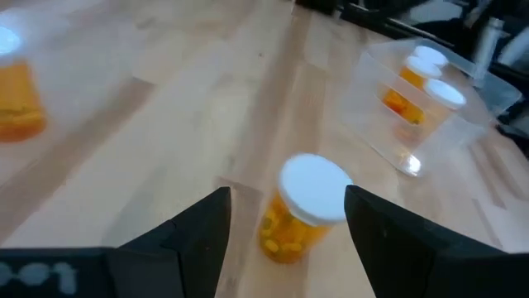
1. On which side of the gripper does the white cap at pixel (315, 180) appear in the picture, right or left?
right
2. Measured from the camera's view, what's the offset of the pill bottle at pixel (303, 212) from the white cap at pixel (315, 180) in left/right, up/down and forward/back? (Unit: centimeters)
left by 0.9 cm, down by 1.5 cm and back by 1.4 cm
